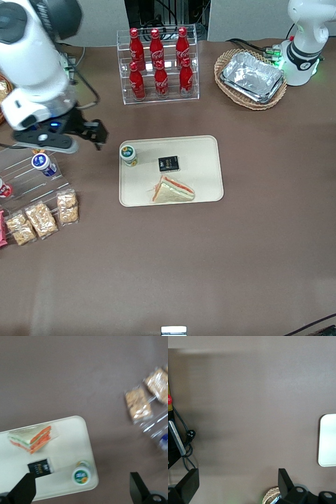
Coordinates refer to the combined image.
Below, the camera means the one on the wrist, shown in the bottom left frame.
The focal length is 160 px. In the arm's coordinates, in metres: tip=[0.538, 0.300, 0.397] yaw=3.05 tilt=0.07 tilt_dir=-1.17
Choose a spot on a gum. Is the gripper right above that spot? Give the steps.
Gum: at (81, 474)
Going straight down, the gripper lands at: (96, 426)
Error right in the picture ≈ -0.045 m
Error up in the picture ≈ -0.137 m
Picture right, in the arm's axes = (cos(yaw), sin(yaw)) = (cos(3.05), sin(3.05)) = (-0.996, 0.091)
Picture up, in the arm's axes = (-sin(yaw), cos(yaw)) = (-0.091, -0.996)
Move = error right · picture right + error up · picture up = -0.045 · (-0.996, 0.091) + (-0.137) · (-0.091, -0.996) = (0.057, 0.132) m
Goal = tip + move = (0.538, 0.300) + (0.057, 0.132) = (0.595, 0.432) m
Length of the move = √(0.057² + 0.132²) = 0.144 m
Lined up (within 0.02 m)? 0.144 ≥ 0.02, so no
